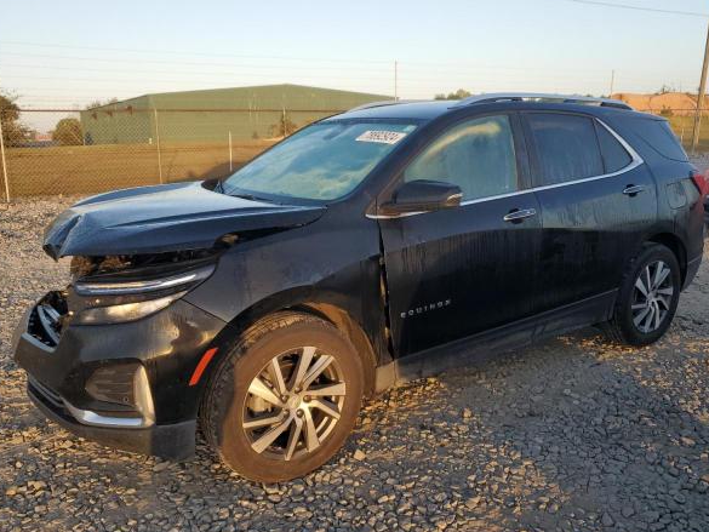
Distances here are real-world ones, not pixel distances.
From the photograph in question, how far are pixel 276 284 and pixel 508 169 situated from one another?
173 centimetres

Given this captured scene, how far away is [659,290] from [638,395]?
1.09 m

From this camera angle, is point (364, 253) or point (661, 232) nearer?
point (364, 253)

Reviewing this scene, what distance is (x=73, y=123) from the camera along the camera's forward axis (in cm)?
3009

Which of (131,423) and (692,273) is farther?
(692,273)

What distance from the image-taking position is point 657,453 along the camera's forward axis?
321cm

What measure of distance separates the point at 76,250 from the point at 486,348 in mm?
2277

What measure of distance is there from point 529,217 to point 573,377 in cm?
122

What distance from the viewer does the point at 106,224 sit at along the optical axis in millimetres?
2777

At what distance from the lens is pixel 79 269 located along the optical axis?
292cm

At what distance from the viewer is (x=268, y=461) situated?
2.86 m

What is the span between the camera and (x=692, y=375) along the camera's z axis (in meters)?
4.21

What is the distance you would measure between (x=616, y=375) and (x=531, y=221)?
1.34 meters

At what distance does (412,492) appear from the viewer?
2879mm

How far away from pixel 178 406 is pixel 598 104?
3.55m

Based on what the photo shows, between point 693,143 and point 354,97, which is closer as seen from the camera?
point 693,143

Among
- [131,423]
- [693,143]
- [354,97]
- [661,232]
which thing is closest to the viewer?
[131,423]

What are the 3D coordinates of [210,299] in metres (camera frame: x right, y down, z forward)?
(-0.61, 0.14, 2.64)

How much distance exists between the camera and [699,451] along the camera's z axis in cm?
324

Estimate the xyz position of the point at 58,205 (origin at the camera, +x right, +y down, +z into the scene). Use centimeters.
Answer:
(-558, -114, 1171)

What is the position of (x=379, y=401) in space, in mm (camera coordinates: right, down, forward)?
(156, 833, 3814)

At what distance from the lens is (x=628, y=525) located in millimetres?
2637

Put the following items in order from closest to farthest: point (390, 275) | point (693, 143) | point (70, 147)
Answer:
point (390, 275), point (693, 143), point (70, 147)
